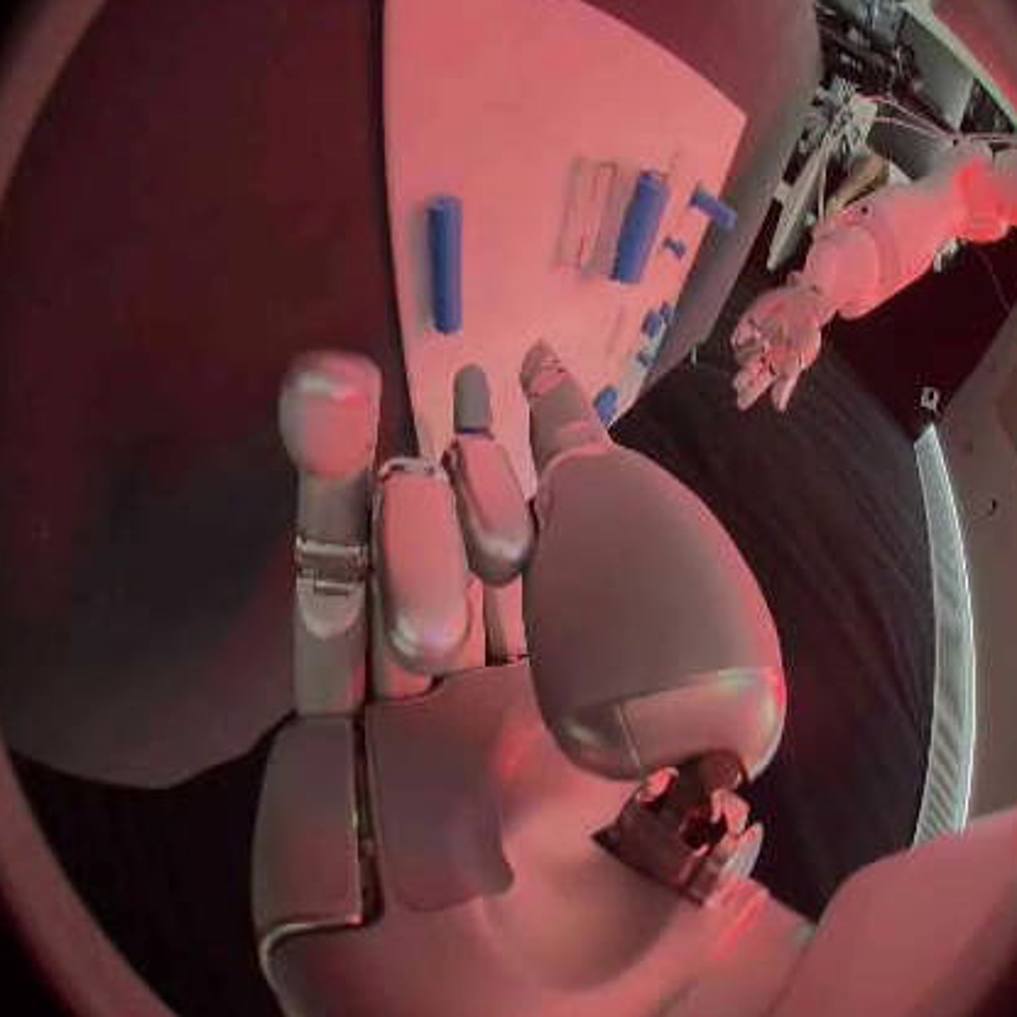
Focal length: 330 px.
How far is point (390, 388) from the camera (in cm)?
16.1
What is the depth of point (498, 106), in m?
0.11
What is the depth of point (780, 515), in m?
0.95
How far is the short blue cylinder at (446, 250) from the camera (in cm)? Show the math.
Real size: about 4.9 cm
Edges: (446, 197), (446, 332)
Size in the image = 332 - 197 = 135 px
Distance from the camera = focal length * real size / size in the image = 330 * 4.9 / 135 = 12.0 cm
